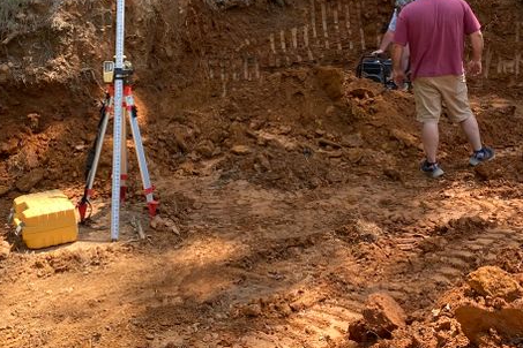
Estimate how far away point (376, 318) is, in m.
4.51
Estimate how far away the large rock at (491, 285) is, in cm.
393.9
